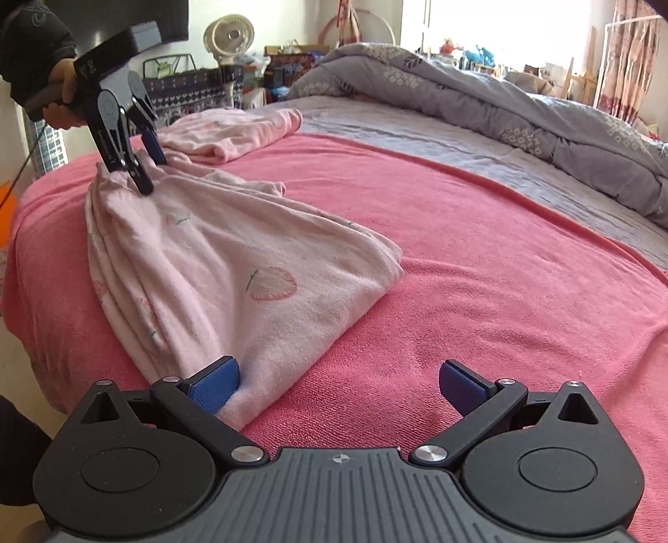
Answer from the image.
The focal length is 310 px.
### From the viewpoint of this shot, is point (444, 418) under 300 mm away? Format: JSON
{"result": true}

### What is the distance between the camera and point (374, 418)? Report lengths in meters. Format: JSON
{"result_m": 0.151}

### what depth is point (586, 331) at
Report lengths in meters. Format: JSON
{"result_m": 0.219}

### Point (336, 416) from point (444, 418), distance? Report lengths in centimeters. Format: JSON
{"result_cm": 5.8}

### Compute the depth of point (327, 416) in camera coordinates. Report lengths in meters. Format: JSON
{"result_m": 0.150}

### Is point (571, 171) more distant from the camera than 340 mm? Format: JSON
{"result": true}

